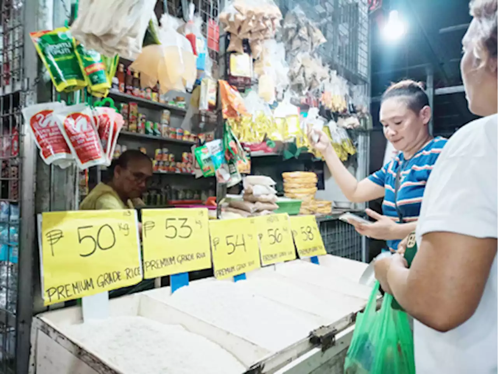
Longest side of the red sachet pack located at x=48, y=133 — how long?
7.1 in or so.

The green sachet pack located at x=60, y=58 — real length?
7.0 in end to end.

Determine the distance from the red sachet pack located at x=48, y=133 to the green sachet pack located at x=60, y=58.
8.1 in or so.

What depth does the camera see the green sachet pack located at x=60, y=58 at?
I'd estimate 42.6 in.

